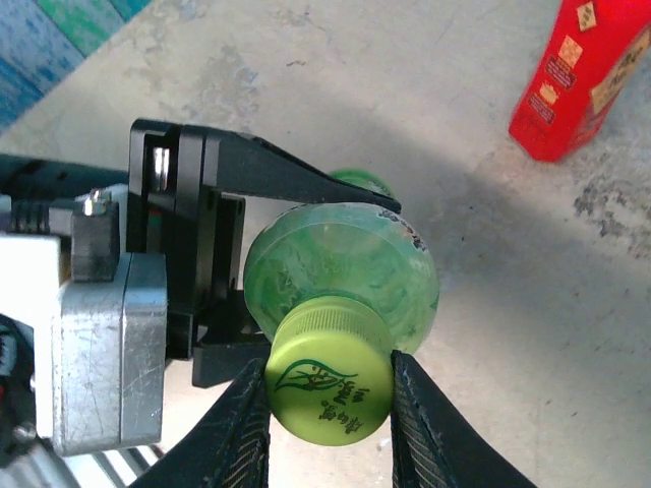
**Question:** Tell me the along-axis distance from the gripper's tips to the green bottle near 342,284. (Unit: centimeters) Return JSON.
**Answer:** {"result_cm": 3.1}

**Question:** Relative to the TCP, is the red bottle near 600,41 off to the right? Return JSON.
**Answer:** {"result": true}

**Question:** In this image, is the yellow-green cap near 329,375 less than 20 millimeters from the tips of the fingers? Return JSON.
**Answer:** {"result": true}

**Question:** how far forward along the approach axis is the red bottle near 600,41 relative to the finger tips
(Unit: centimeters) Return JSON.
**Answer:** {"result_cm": 20.1}

